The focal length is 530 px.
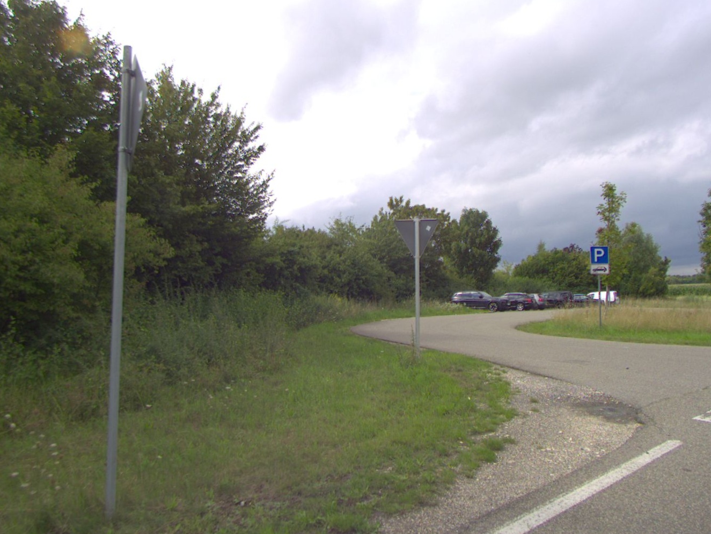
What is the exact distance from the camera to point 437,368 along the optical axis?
9.30 meters

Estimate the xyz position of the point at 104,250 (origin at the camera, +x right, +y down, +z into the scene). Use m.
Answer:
(-4.34, -0.28, 8.92)

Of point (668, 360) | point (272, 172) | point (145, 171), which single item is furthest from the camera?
point (272, 172)

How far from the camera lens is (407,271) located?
4551cm

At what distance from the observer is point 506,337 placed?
1636 cm

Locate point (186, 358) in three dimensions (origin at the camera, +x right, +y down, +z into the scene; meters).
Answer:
(-2.77, 1.44, 8.52)

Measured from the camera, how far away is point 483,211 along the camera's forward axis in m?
61.3

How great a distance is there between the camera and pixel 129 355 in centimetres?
775

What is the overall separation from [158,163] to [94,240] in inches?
268

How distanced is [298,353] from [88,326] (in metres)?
4.97

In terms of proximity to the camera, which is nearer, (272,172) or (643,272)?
(272,172)

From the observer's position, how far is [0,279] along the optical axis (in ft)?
23.1

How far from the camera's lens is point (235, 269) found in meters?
18.9

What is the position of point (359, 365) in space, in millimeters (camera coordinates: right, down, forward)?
(61, 1799, 10155)

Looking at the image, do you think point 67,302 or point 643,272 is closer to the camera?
point 67,302

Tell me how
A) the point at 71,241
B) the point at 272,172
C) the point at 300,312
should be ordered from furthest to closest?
the point at 300,312 > the point at 272,172 > the point at 71,241

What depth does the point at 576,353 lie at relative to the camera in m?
11.7

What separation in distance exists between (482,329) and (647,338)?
5257 mm

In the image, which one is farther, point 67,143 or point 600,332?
point 600,332

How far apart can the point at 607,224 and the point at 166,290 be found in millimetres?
18442

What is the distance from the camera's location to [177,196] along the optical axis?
15.1m

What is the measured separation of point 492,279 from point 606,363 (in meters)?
60.5

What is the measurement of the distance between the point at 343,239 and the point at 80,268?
25763 mm
